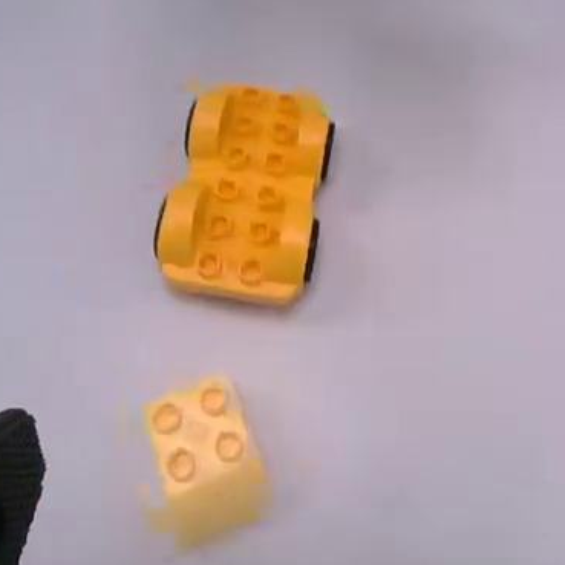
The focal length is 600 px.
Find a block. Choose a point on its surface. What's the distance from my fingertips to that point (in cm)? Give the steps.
Where the fingertips would meet: pixel (327, 441), depth ≈ 9.5 cm
Block: pixel (207, 461), depth ≈ 19.6 cm
Forward = object depth - fingertip depth = 19.6 - 9.5 = 10.1 cm
Right of the fingertips ≈ -3.9 cm
Down from the fingertips ≈ 4.4 cm
Total distance = sqrt(forward^2 + right^2 + down^2) = sqrt(10.1^2 + (-3.9)^2 + 4.4^2) = 11.7 cm
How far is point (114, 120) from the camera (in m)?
0.274
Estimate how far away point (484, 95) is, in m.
0.304
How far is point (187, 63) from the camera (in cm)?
29.4
